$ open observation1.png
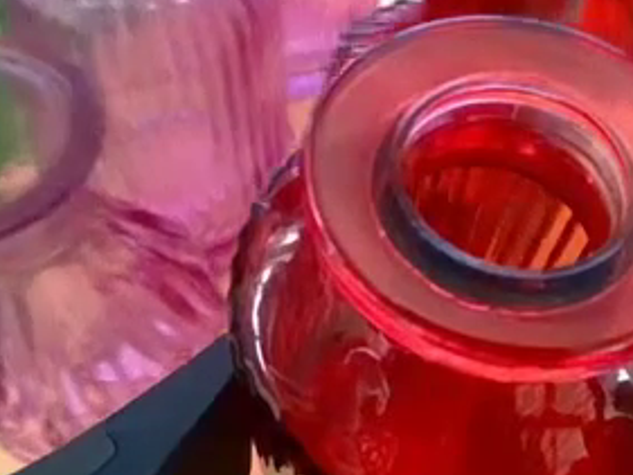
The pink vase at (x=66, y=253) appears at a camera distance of 5.1 inches.
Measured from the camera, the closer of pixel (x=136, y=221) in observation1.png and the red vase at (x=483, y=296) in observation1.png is the red vase at (x=483, y=296) in observation1.png.
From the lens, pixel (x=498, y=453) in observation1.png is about 2.8 inches away.
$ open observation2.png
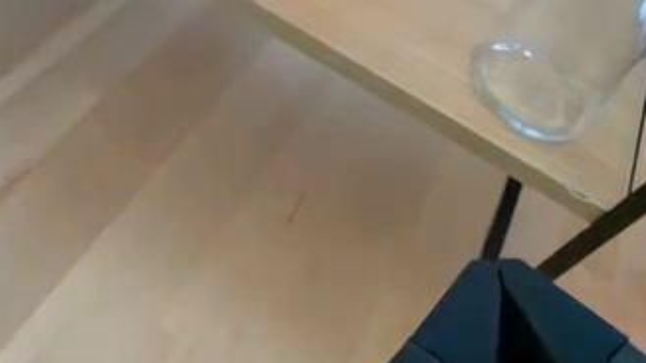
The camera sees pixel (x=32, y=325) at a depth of 12.3 inches.
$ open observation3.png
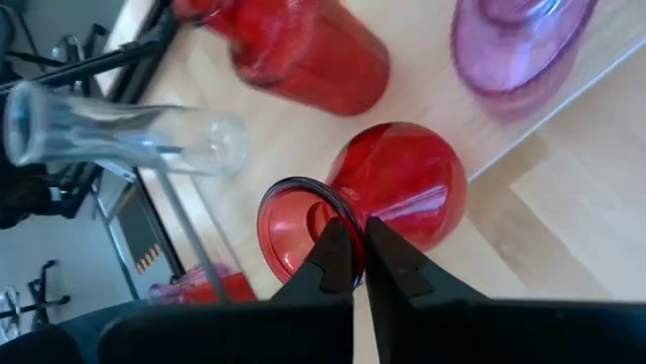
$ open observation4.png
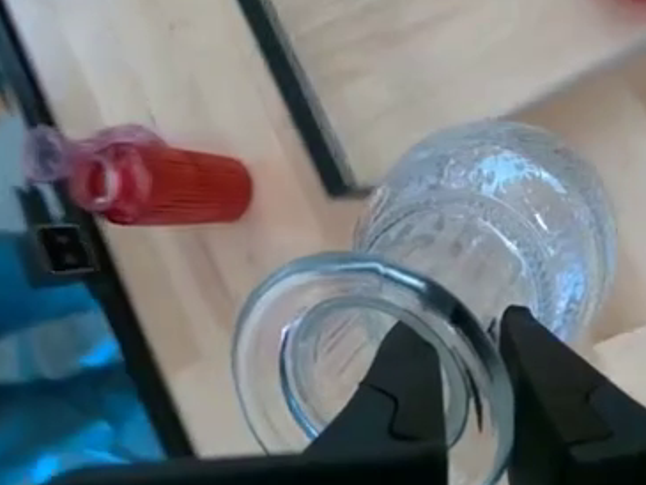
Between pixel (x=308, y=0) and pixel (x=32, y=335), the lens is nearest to pixel (x=308, y=0).
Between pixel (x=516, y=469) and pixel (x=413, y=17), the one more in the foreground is pixel (x=516, y=469).
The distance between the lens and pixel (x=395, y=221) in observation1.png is 2.7 inches.
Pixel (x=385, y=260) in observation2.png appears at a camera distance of 14.8 inches.
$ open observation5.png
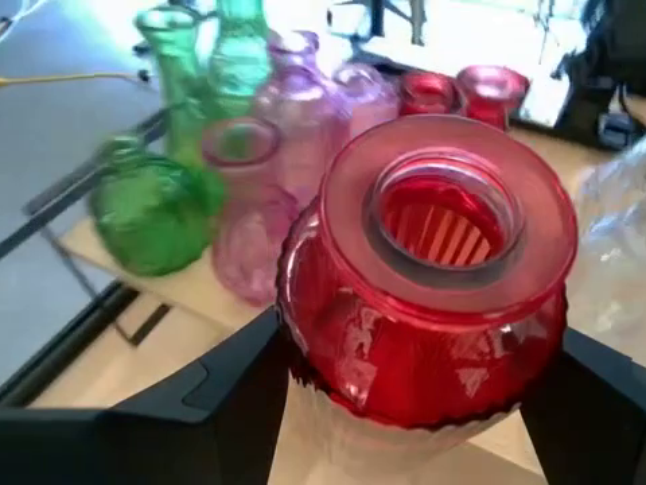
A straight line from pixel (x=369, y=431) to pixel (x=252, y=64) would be 11.2 inches long.
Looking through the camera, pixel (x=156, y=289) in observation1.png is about 5.8 inches away.
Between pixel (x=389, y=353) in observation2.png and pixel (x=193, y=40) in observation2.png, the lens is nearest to pixel (x=389, y=353) in observation2.png.
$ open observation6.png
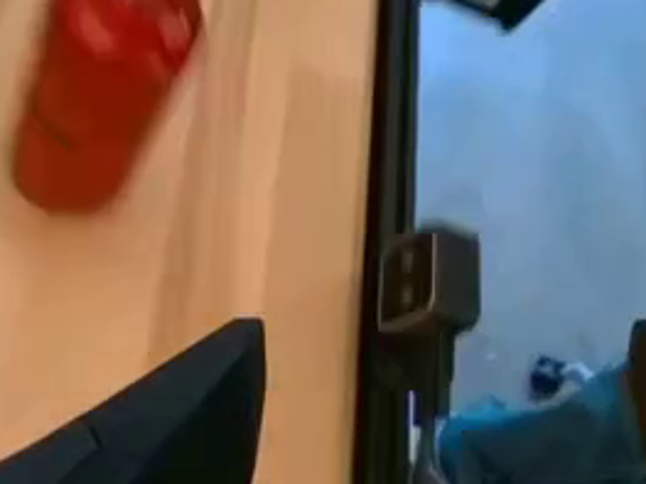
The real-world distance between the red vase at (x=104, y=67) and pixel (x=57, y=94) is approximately 1.1 inches.
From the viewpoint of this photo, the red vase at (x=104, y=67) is 10.3 inches away.
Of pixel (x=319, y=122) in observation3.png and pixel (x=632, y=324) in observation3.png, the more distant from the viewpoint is pixel (x=319, y=122) in observation3.png.
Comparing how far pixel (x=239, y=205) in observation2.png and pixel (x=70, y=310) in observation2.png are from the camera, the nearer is pixel (x=70, y=310) in observation2.png.
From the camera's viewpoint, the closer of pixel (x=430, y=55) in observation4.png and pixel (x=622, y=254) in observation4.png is pixel (x=430, y=55) in observation4.png.
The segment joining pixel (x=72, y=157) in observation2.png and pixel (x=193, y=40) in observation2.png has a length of 4.3 inches.
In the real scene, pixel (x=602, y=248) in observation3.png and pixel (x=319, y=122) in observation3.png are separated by 10.0 inches, point to point.
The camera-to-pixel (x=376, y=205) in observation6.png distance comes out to 16.7 inches.
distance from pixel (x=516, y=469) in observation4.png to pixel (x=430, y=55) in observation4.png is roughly 8.2 inches
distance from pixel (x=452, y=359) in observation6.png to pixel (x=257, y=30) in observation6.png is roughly 8.3 inches
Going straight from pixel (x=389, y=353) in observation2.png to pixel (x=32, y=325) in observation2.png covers 6.7 inches.
